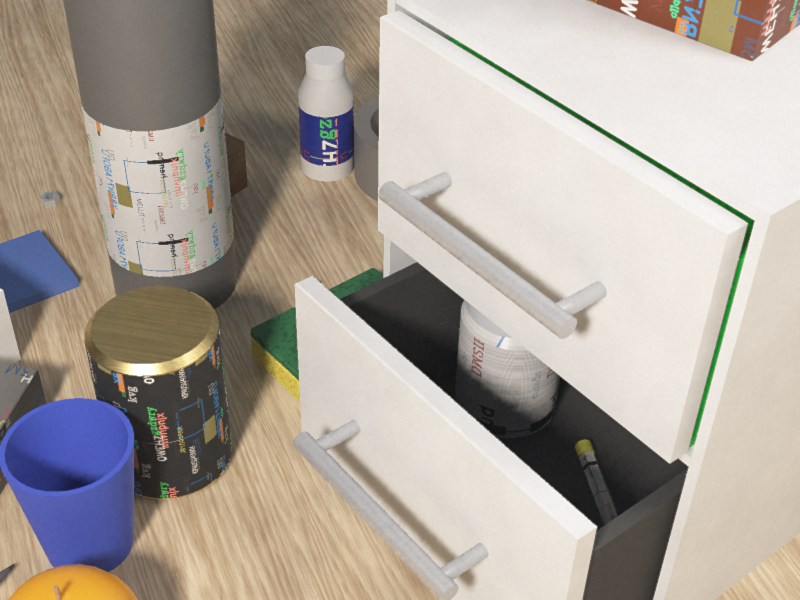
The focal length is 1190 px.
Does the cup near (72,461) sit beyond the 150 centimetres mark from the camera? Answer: no
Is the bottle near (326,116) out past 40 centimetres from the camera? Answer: yes
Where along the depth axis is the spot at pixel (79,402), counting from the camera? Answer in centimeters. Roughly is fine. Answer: Roughly 65 centimetres from the viewpoint.
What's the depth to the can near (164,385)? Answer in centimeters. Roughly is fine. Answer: The depth is 64 centimetres.
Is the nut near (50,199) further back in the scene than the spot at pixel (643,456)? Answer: yes
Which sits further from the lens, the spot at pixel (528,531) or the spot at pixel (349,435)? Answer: The spot at pixel (349,435) is further away.
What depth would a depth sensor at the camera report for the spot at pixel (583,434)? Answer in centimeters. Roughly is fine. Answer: 74 centimetres.
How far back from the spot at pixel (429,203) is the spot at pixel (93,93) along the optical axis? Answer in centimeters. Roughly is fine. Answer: The spot at pixel (93,93) sits 11 centimetres further back.
